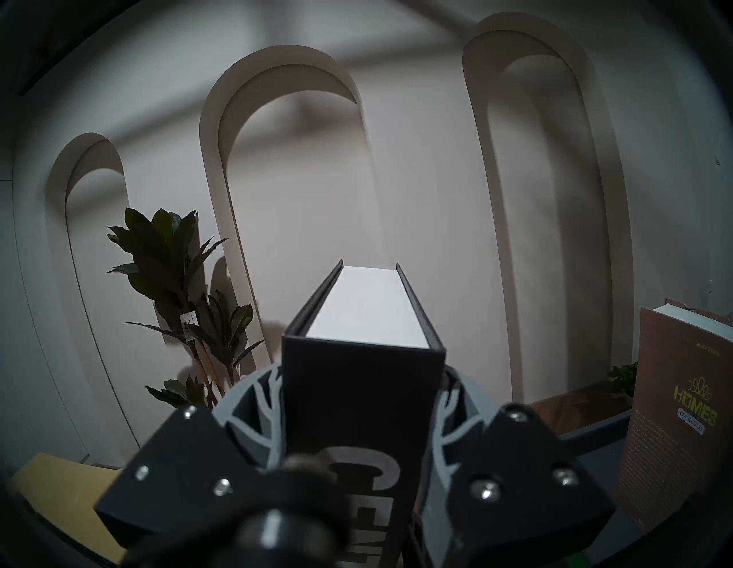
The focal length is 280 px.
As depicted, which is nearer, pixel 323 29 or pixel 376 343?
pixel 376 343

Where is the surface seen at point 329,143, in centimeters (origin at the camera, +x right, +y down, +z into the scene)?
(-15.4, -71.6, 140.2)

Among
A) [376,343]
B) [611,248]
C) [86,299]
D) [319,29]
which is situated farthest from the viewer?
[86,299]

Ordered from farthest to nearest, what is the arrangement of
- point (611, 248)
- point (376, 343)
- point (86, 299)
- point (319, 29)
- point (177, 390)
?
point (86, 299)
point (611, 248)
point (177, 390)
point (319, 29)
point (376, 343)

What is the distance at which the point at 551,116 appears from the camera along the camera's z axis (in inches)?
52.67

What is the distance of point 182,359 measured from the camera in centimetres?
143.0

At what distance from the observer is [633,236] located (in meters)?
1.216

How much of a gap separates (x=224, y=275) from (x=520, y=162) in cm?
164.7

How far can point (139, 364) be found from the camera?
1.644 metres

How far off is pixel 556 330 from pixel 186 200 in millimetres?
2134

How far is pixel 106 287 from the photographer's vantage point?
1572 millimetres

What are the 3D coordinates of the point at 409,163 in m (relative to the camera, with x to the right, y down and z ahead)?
(0.225, -0.538, 1.233)

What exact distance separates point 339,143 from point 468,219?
753 millimetres

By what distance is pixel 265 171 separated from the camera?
1.440m

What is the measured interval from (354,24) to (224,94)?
74.1cm

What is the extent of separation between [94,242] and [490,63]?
2.610 m

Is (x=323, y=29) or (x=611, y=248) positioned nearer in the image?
(x=323, y=29)

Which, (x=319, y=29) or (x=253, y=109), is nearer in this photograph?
(x=319, y=29)

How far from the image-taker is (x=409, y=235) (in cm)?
128.4

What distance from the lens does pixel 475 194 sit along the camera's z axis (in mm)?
1242

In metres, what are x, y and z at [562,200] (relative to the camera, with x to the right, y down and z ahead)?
(1.120, -0.449, 1.405)

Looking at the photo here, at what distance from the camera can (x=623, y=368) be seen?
1260mm

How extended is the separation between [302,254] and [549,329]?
1.480m
